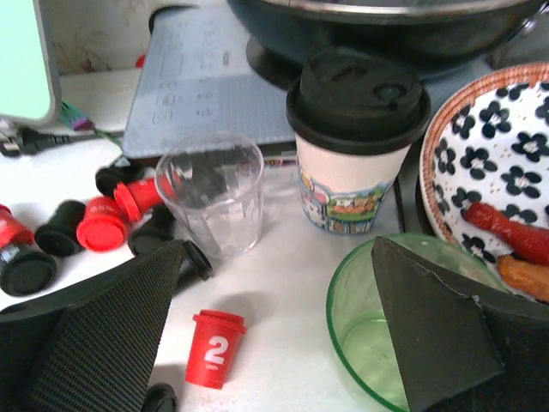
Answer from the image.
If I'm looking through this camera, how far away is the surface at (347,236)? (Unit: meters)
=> Around 0.276 m
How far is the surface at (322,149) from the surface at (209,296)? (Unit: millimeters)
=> Around 139 mm
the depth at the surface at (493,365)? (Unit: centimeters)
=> Around 6.6 cm
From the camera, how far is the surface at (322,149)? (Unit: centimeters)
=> Around 19.3 cm
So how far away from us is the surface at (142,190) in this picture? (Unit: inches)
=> Around 11.1 in
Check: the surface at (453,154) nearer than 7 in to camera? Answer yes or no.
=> No
